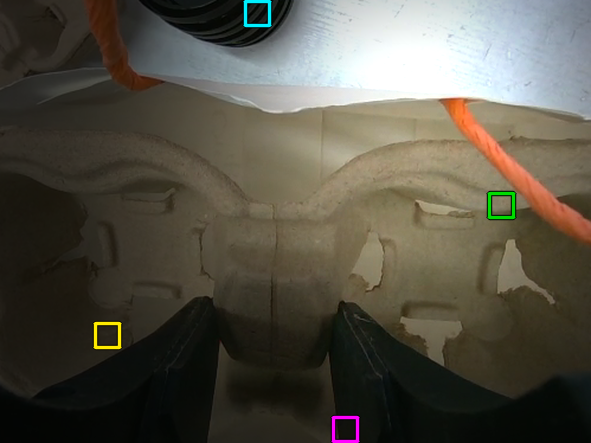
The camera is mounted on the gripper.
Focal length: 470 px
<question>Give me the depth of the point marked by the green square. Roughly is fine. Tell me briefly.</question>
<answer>Its depth is about 11 centimeters.</answer>
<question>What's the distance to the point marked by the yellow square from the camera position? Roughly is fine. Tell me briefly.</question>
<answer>18 centimeters from the camera.</answer>
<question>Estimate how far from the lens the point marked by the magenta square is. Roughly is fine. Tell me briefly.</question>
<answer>9 centimeters.</answer>
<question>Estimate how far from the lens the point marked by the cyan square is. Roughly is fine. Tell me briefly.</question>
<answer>I'd say 30 centimeters.</answer>
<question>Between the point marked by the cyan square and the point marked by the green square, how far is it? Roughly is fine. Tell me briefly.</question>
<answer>The distance is about 24 centimeters.</answer>
